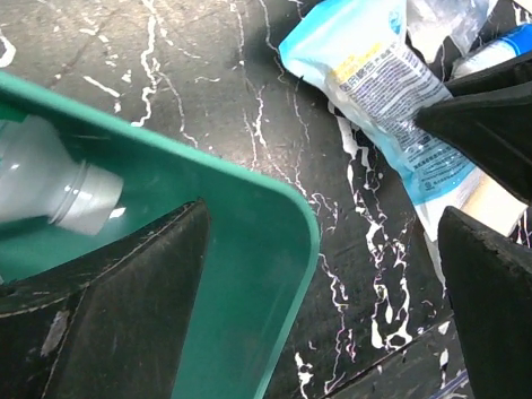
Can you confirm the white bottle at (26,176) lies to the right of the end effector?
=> No.
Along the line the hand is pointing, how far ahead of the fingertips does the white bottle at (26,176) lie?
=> Looks like 16mm.
